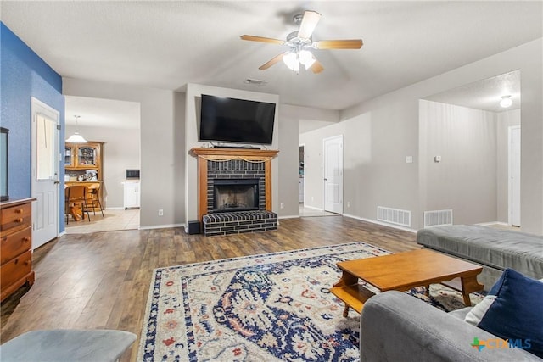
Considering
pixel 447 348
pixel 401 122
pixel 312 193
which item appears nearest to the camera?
pixel 447 348

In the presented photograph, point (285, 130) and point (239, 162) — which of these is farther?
point (285, 130)

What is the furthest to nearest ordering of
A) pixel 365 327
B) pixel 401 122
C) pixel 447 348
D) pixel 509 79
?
pixel 401 122 > pixel 509 79 > pixel 365 327 > pixel 447 348

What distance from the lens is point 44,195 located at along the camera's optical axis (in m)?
3.62

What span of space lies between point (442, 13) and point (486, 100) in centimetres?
300

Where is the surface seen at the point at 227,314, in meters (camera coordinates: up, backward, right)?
(-1.00, -1.85, -0.33)

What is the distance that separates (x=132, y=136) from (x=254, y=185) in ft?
17.0

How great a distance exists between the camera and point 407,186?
4.53 metres

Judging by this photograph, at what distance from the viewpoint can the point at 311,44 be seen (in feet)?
8.43

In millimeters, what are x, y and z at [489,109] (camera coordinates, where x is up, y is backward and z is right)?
(1470, -5094, 4507)

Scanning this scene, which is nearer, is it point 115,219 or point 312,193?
point 115,219

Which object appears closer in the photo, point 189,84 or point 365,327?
point 365,327

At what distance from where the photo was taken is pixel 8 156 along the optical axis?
2523 mm

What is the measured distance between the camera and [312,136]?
7.74 meters

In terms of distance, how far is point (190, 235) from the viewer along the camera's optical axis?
4.21m

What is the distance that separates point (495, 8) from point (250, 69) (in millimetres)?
2870

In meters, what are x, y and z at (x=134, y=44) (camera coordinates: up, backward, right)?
(1.68, -3.04, -1.69)

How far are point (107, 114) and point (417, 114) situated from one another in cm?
662

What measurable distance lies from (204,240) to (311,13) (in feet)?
10.7

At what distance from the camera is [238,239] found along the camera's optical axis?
12.9ft

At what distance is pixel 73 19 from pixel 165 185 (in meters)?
2.85

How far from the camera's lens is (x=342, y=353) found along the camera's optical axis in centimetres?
144

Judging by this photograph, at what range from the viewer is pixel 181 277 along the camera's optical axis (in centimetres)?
247
